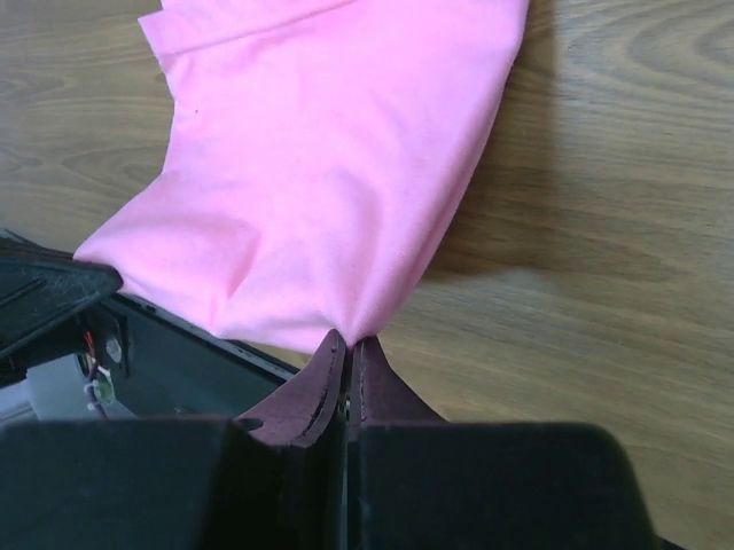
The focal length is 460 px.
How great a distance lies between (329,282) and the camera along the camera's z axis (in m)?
0.156

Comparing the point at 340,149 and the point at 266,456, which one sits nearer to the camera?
the point at 266,456

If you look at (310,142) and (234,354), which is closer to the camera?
(310,142)

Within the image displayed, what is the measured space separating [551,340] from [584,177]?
0.223 ft

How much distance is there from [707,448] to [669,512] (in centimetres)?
3.4

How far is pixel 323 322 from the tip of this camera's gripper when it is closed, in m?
0.013

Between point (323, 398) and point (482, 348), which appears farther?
point (482, 348)

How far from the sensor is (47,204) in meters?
0.483

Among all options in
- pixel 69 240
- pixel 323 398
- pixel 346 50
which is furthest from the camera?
pixel 69 240

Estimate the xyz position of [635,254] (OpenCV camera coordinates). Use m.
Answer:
(0.096, -0.008, 0.162)

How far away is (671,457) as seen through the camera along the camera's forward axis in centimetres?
17.3

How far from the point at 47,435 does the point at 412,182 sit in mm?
151

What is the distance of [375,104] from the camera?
199 millimetres

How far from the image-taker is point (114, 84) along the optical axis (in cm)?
33.9

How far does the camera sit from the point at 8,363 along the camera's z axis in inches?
16.70

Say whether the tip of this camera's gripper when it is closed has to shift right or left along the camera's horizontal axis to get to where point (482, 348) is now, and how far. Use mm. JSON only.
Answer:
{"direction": "right", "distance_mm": 58}

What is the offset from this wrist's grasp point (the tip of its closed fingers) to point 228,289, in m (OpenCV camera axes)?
(-0.059, -0.014, 0.059)

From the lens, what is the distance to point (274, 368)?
1.008 feet

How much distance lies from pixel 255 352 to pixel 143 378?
0.183 m

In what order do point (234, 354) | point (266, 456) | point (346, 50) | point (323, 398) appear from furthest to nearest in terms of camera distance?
1. point (234, 354)
2. point (346, 50)
3. point (323, 398)
4. point (266, 456)

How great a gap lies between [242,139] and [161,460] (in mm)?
251

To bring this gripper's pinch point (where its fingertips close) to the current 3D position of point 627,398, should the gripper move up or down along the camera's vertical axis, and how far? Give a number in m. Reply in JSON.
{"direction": "down", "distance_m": 0.028}

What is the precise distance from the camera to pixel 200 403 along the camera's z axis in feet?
1.236

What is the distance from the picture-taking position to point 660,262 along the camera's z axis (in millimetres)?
158

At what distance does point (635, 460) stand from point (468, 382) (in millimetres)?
75

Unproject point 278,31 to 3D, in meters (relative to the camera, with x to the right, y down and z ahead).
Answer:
(-0.046, -0.125, 0.228)

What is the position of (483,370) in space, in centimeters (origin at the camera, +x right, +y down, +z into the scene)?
(5.4, 4.4, 21.3)
